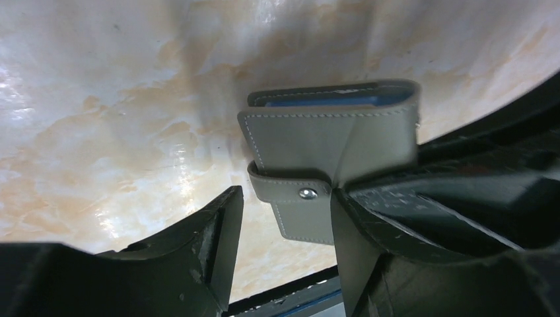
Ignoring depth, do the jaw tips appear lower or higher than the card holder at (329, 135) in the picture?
Lower

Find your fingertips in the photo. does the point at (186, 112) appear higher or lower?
Higher

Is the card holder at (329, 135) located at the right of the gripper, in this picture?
Yes

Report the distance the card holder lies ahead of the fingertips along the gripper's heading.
0.006 m

